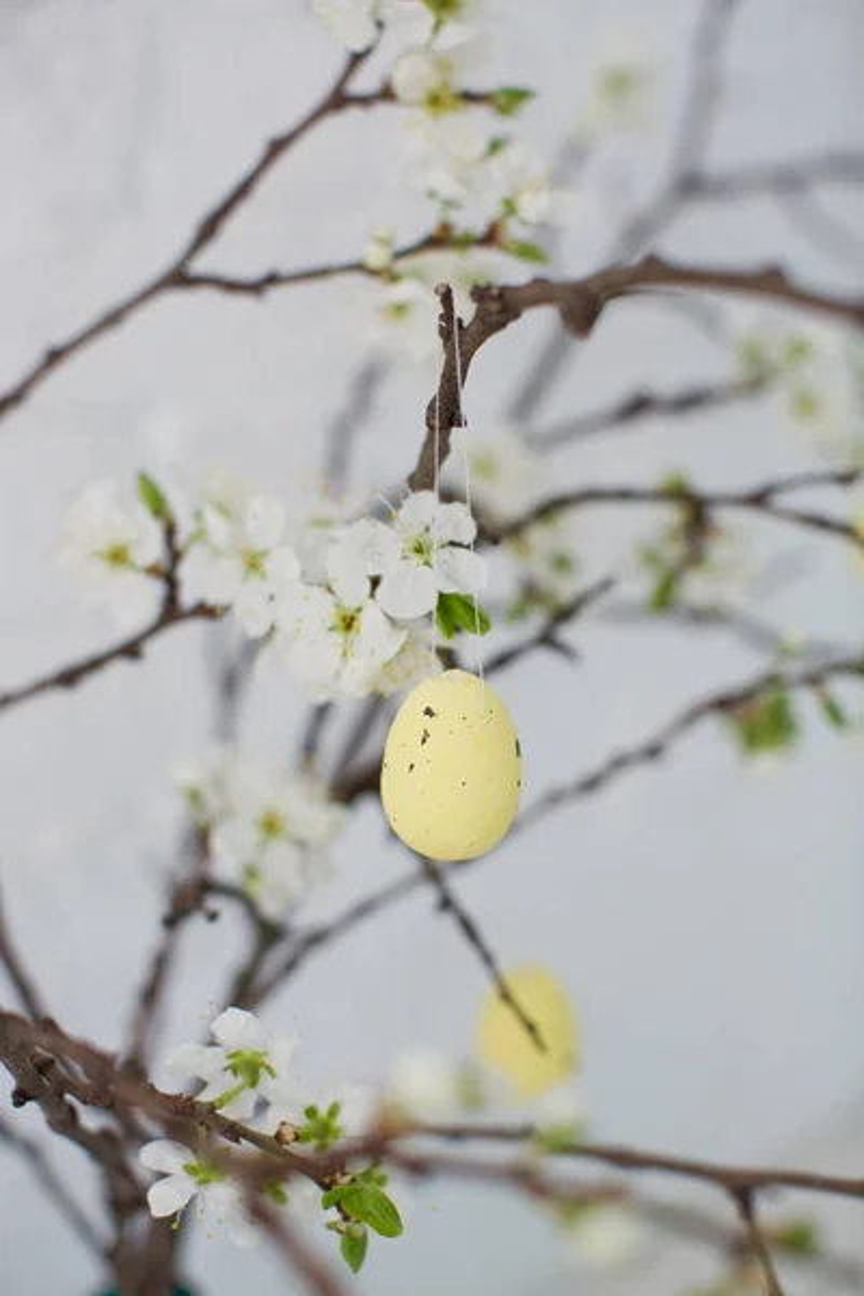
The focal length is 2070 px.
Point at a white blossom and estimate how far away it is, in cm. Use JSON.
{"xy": [275, 834], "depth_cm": 51.2}
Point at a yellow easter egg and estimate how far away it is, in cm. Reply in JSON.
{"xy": [452, 767], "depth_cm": 36.8}
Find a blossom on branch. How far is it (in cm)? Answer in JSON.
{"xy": [243, 562], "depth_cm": 42.8}
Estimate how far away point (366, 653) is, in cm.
38.9
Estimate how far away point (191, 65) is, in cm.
72.7
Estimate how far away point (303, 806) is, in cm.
51.1
